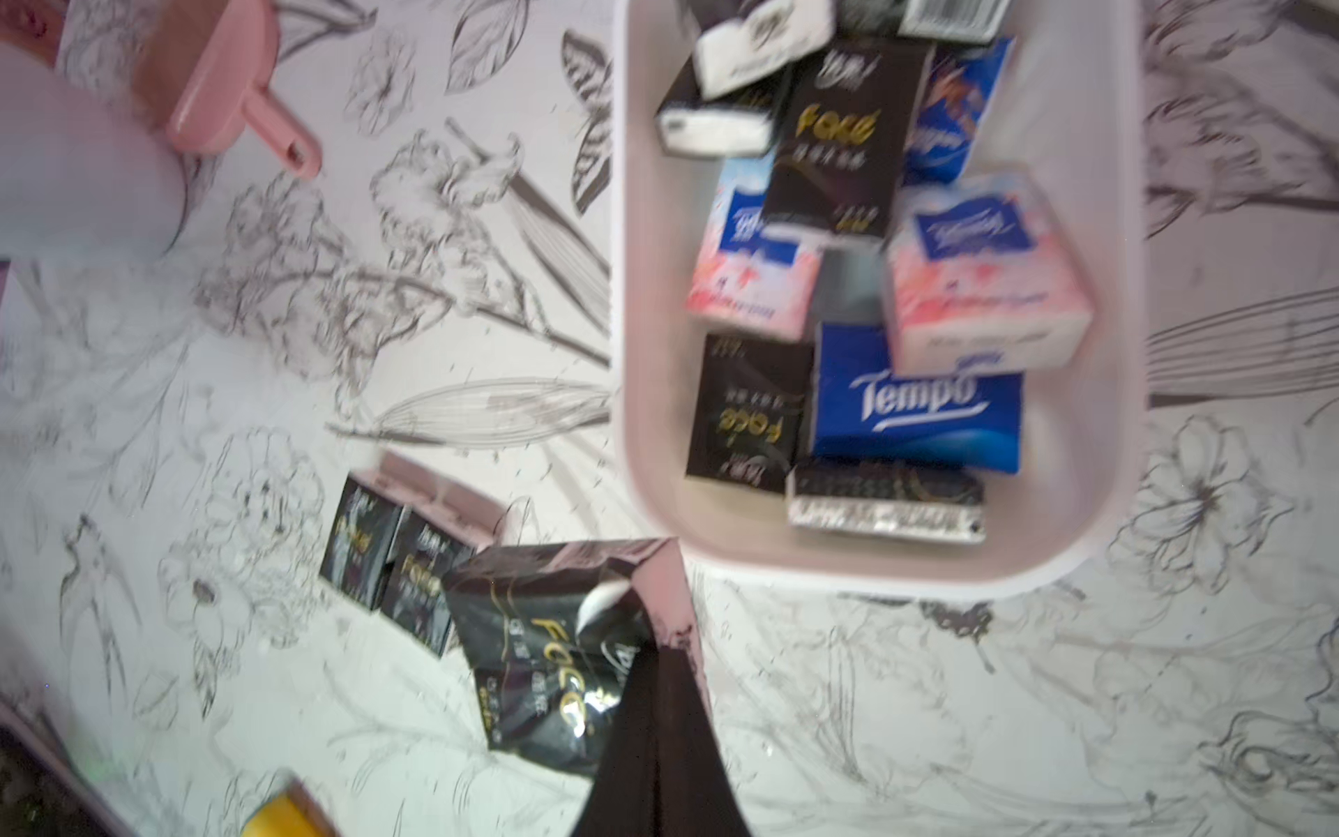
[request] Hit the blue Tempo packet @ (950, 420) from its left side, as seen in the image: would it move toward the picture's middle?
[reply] No
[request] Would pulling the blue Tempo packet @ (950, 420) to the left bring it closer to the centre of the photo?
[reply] Yes
